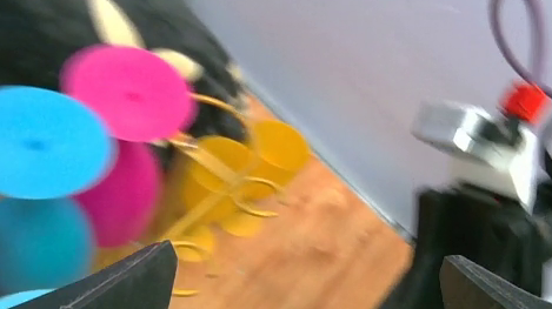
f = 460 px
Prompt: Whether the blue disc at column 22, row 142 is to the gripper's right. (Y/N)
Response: N

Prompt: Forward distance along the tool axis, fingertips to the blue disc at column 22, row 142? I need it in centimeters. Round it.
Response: 9

